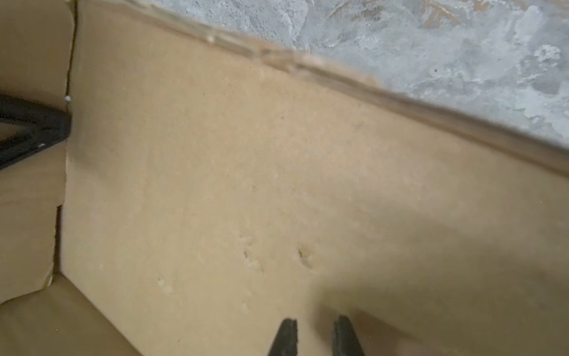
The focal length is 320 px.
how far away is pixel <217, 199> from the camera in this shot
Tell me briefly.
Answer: 13.3 centimetres, roughly.
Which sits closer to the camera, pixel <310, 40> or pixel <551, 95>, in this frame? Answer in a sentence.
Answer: The nearer one is pixel <551, 95>.
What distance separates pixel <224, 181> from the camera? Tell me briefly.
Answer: 13.0 centimetres or so.
